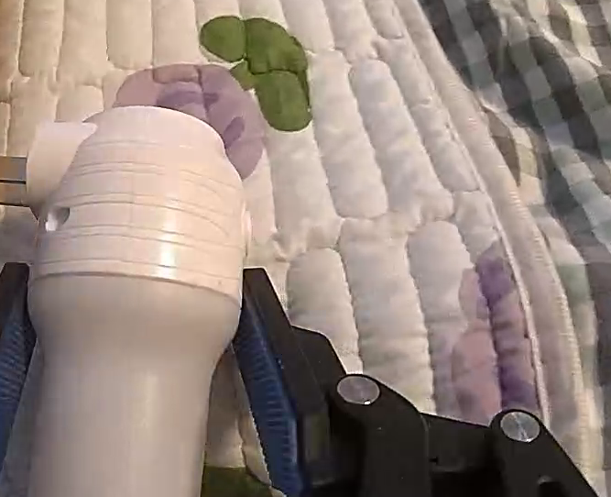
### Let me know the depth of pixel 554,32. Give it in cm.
18.3 cm

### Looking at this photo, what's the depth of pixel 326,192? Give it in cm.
14.3 cm

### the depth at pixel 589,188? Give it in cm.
15.9 cm

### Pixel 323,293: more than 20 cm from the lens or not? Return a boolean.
False

